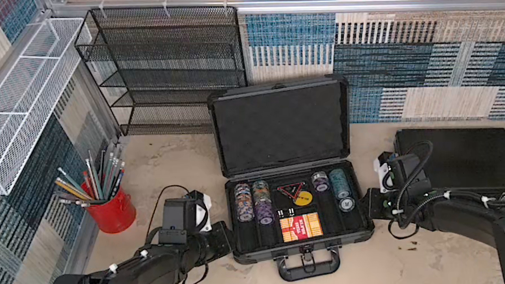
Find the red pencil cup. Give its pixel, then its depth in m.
(120, 210), 0.966 m
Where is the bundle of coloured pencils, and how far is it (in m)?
(101, 180), 0.981 m
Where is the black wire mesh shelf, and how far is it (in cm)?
(132, 48), 106.2 cm
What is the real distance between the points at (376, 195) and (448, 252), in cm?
22.8
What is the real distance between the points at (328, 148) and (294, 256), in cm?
27.5
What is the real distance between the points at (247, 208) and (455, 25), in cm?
66.5
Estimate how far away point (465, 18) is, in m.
1.021
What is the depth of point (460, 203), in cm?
68.3
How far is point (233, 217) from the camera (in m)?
0.993
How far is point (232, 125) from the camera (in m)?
0.986
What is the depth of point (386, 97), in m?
1.205
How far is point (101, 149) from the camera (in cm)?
124.2
